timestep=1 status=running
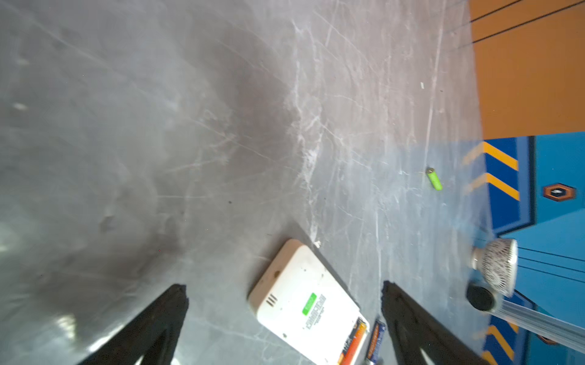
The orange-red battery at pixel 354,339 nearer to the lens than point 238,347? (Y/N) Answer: N
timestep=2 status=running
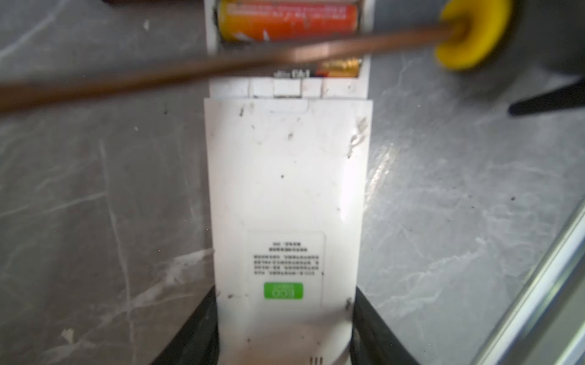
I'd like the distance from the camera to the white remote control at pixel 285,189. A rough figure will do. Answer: 70 mm
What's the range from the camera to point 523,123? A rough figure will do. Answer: 88 mm
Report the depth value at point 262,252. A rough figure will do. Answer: 74 mm
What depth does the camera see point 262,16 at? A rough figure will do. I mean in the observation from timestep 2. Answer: 61 mm
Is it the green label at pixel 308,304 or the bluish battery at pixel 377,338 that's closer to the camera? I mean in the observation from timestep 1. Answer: The green label
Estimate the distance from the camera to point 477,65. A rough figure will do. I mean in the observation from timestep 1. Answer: 414 mm
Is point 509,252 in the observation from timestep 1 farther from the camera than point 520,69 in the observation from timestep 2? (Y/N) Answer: Y
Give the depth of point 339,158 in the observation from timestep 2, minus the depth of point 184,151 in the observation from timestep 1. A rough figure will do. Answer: -47 mm
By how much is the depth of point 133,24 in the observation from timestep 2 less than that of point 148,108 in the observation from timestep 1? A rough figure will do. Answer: 28 mm
